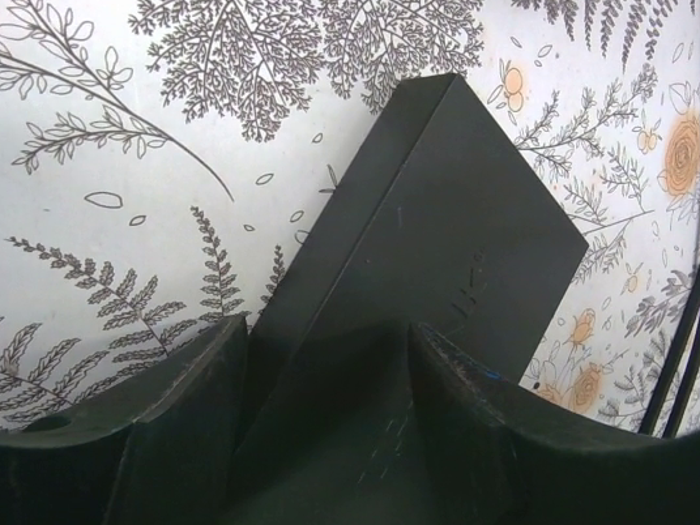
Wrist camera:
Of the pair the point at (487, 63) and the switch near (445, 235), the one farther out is the point at (487, 63).
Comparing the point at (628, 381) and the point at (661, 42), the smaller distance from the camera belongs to the point at (661, 42).
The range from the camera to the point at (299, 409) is 14 centimeters.
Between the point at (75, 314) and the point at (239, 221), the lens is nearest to the point at (75, 314).
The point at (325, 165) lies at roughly 16 centimeters from the camera.
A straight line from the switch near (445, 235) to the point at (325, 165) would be 4 centimeters long.
